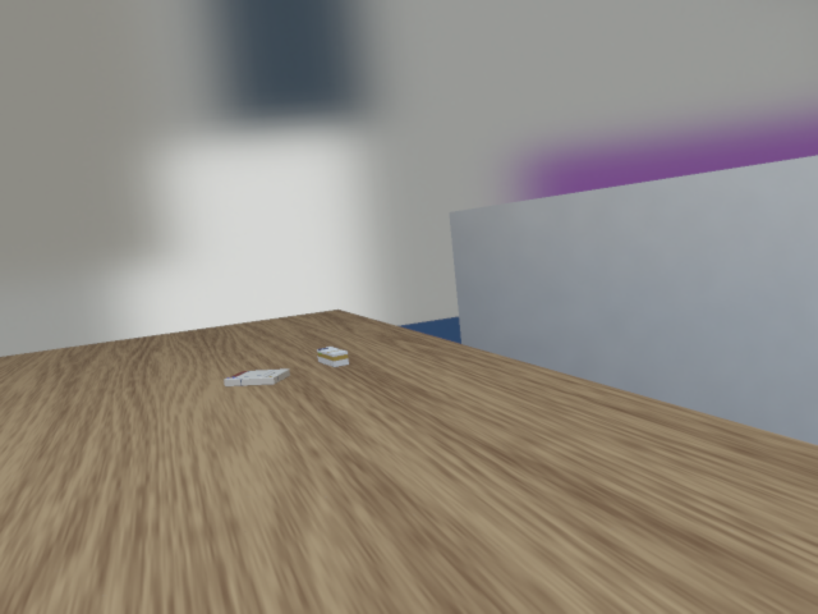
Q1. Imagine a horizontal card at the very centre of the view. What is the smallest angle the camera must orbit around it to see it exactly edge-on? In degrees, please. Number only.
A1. 6

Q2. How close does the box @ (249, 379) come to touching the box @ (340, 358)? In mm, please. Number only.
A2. 60

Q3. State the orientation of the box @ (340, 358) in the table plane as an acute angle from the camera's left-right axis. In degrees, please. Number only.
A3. 62

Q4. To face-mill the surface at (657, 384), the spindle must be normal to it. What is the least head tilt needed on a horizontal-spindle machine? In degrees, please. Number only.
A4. 0

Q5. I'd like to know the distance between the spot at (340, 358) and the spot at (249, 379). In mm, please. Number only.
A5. 126

